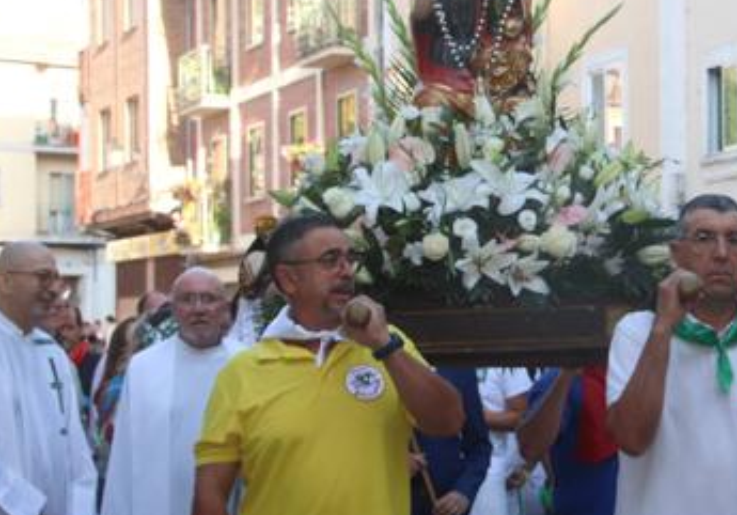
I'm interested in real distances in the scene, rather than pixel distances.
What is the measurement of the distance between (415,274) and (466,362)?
0.31 meters

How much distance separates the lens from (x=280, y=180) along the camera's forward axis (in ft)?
124

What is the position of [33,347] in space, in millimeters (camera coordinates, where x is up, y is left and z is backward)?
(-348, 1302, -7842)

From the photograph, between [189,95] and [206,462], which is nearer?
[206,462]

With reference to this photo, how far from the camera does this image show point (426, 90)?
7061 mm

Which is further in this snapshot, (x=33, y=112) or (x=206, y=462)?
(x=33, y=112)

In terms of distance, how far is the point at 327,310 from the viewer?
5689 millimetres

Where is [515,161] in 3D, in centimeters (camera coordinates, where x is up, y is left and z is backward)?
(31, -47, -637)

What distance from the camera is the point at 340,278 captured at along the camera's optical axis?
5.67m

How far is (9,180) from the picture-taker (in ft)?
206

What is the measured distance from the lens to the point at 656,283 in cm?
619

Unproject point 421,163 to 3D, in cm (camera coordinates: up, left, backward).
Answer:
(30, -17, -633)

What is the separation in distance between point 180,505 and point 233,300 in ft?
5.98

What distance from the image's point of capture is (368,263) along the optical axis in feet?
19.9

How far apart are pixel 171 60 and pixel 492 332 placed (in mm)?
38804

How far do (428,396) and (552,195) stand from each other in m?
1.05

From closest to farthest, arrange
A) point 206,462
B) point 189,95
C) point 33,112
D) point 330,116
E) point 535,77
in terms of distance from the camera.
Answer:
point 206,462, point 535,77, point 330,116, point 189,95, point 33,112

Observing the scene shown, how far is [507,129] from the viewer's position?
6.47 m

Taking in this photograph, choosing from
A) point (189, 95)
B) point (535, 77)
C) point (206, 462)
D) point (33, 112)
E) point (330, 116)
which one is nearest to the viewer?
point (206, 462)

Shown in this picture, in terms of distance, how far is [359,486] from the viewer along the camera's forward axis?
219 inches

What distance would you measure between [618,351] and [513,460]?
5.42 meters

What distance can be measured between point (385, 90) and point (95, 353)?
10.0 m

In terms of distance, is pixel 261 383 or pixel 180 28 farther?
pixel 180 28
